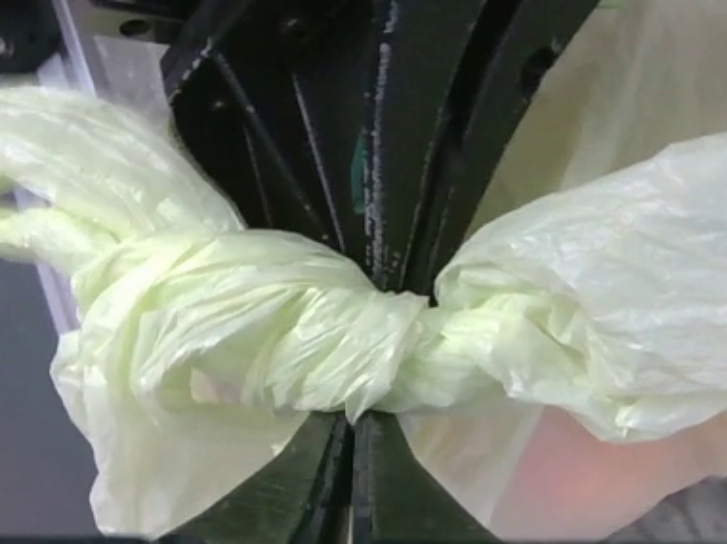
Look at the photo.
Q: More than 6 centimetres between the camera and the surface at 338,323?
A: yes
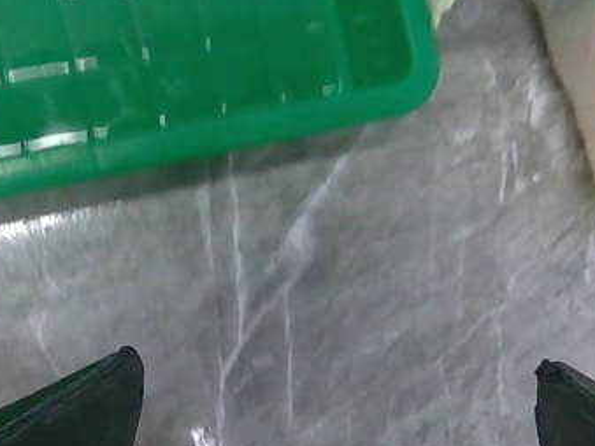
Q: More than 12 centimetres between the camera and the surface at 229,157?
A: yes
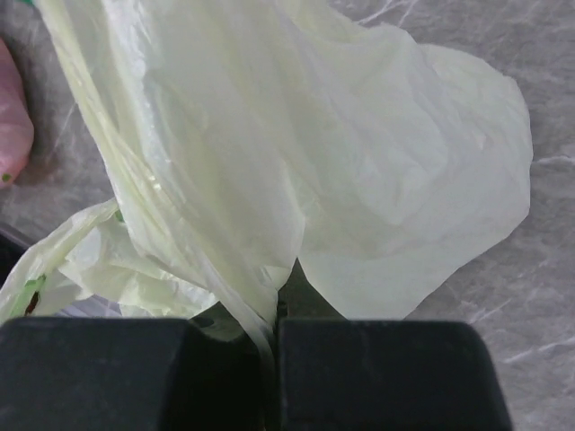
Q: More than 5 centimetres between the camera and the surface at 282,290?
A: yes
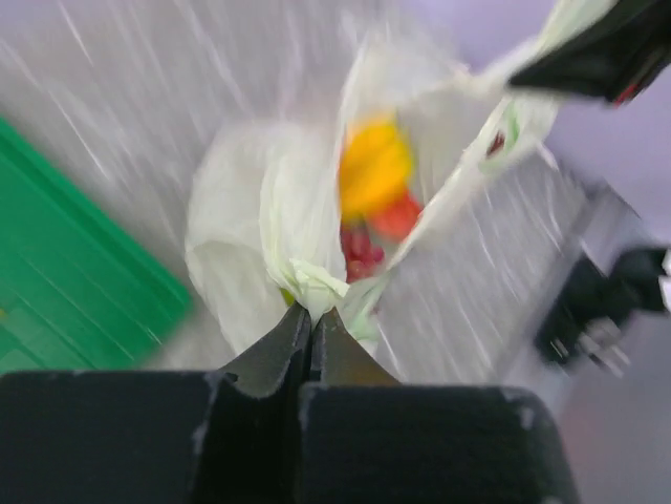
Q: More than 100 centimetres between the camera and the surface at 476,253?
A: no
